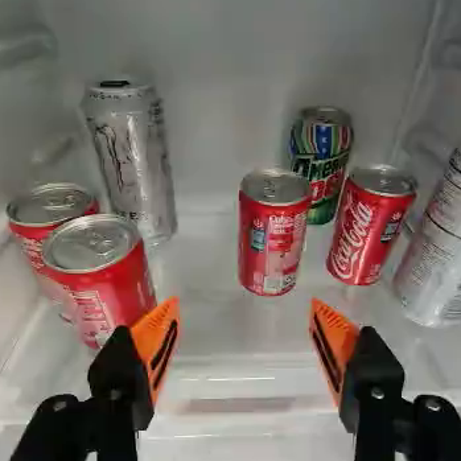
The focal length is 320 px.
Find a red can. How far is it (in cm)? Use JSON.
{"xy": [378, 196], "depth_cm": 24.6}
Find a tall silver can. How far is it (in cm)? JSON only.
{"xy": [122, 107], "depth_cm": 25.1}
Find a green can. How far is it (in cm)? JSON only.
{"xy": [321, 131], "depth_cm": 30.8}
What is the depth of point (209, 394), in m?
0.232
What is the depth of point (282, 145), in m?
0.368
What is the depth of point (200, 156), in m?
0.370
